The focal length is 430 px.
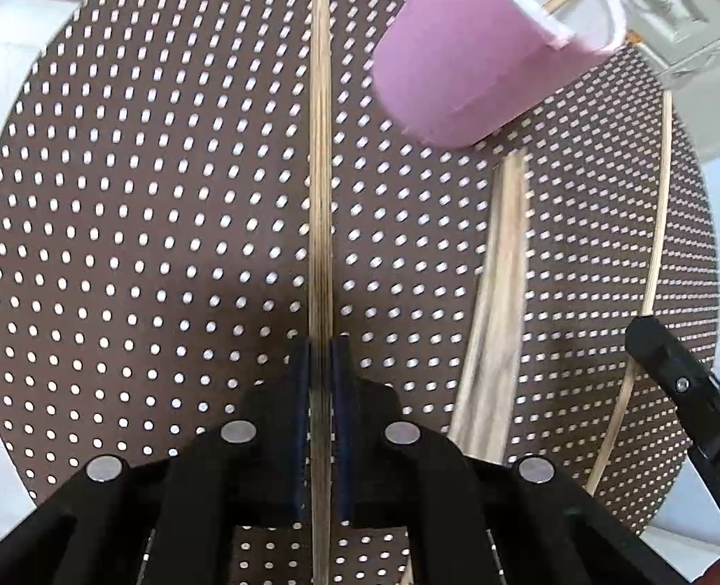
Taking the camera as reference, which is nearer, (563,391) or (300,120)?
(300,120)

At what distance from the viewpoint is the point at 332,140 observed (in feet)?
0.64

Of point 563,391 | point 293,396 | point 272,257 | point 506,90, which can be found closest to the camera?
point 293,396

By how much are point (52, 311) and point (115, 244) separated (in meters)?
0.04

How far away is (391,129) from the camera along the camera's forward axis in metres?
0.21

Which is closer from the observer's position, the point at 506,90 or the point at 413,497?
the point at 413,497

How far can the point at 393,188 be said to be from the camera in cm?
20.5

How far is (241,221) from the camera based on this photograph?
0.594ft

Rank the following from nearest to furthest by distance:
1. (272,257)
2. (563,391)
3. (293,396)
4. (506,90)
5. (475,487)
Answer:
(475,487) → (293,396) → (506,90) → (272,257) → (563,391)

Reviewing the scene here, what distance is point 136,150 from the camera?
6.56 inches

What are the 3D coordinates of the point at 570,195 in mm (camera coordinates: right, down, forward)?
(134, -57, 245)

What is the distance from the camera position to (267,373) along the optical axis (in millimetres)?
182

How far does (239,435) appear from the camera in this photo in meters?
0.08

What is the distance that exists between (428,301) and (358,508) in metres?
0.14

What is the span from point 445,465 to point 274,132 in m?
0.17

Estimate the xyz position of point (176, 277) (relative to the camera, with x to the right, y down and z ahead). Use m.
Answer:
(-0.077, -0.005, 0.171)

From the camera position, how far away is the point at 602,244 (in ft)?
0.83

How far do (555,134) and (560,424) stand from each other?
180 millimetres

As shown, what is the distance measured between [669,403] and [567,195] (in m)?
0.20

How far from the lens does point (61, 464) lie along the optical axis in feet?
0.49

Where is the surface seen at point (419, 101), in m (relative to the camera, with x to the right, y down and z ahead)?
(0.029, -0.088, 0.187)

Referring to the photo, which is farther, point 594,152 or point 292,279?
point 594,152

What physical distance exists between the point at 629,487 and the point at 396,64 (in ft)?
1.08
